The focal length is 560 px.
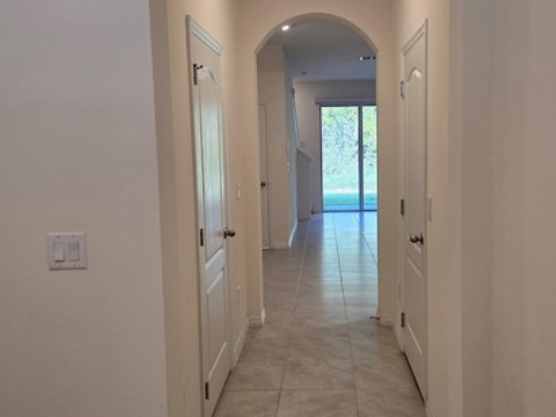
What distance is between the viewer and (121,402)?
1.77 meters

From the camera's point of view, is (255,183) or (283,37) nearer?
(255,183)

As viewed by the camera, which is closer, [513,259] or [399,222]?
[513,259]

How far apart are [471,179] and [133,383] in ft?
3.94

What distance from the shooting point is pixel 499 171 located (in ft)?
5.22

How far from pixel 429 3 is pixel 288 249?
549cm

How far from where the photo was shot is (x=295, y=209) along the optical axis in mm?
9490

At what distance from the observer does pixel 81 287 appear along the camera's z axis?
5.75 ft

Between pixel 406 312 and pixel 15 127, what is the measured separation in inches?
105

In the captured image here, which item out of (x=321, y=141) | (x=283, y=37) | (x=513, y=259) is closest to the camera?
(x=513, y=259)

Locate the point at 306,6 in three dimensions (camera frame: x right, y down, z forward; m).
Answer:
(0.21, -1.47, 4.08)

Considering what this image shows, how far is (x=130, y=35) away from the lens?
1648 millimetres

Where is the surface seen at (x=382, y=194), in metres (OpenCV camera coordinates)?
(0.81, -0.11, 4.33)

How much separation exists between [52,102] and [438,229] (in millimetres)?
1639

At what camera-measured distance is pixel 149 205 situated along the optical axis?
1.69 m

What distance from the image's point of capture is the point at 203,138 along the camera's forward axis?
2.86 metres

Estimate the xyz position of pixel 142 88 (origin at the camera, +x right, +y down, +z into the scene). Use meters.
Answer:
(-0.38, -0.34, 1.65)

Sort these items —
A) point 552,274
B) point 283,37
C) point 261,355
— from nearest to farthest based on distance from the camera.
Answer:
point 552,274 → point 261,355 → point 283,37

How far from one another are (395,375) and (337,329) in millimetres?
944

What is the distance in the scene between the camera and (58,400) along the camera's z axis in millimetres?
1798

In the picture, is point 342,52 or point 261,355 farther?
point 342,52

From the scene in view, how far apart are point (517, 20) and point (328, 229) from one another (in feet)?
27.0

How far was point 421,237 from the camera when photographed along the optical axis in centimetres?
298
